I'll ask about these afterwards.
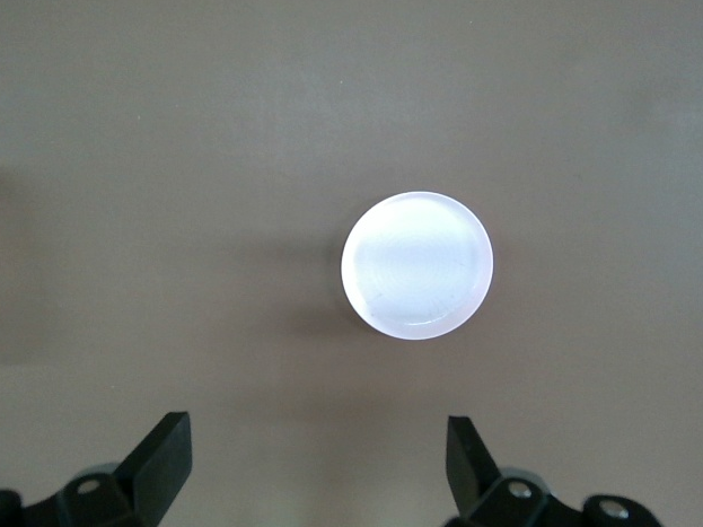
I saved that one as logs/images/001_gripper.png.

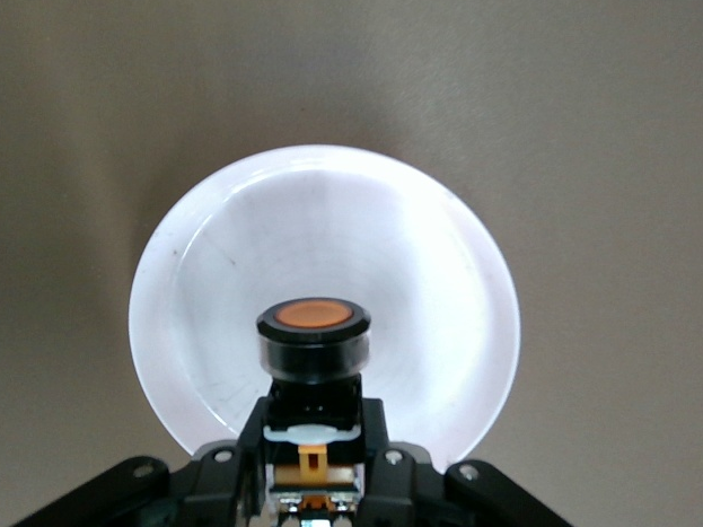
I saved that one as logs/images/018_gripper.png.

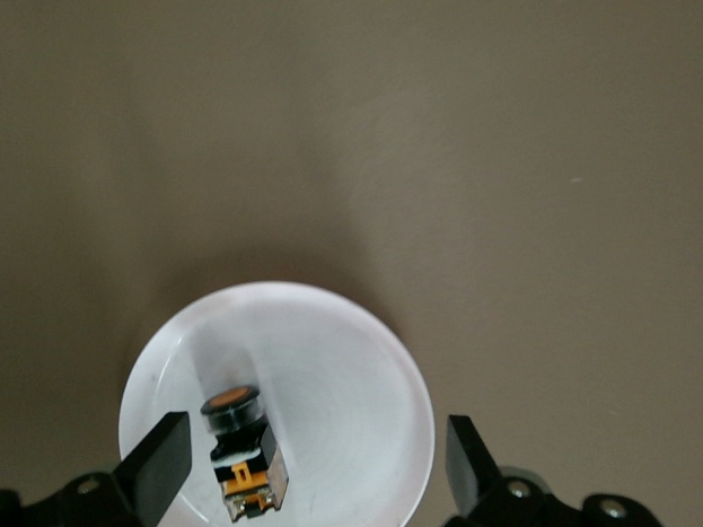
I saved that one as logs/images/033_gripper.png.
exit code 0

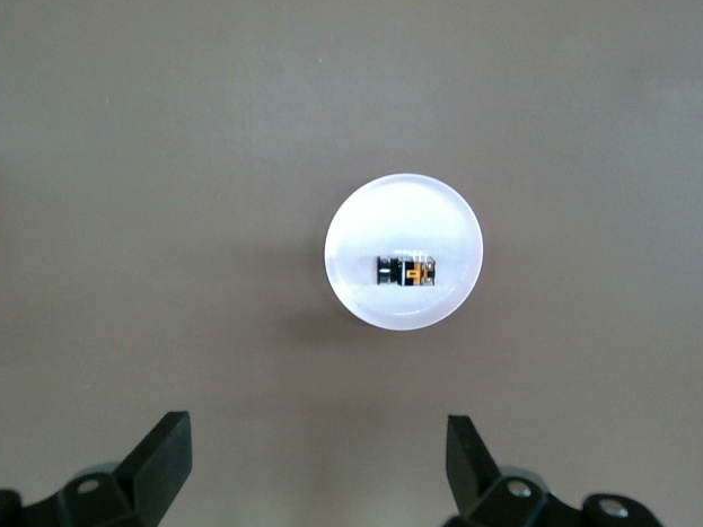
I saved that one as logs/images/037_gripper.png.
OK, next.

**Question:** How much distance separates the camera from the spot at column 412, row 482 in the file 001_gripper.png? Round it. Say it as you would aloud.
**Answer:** Sixty-one centimetres.

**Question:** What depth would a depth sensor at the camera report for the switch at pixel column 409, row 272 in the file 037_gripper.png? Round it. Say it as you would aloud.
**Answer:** Forty-nine centimetres.

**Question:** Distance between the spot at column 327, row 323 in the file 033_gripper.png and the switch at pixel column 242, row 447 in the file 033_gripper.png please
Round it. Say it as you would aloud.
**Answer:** Eight centimetres.

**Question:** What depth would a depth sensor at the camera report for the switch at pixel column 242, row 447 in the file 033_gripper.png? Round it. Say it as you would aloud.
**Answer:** Twenty-four centimetres.

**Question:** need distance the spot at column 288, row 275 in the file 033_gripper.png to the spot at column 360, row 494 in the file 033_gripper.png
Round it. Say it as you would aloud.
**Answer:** Fourteen centimetres.

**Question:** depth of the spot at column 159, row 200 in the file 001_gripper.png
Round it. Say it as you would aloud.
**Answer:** Fifty-three centimetres.

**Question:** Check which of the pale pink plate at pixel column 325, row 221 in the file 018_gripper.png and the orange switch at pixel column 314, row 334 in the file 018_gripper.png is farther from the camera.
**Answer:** The pale pink plate.

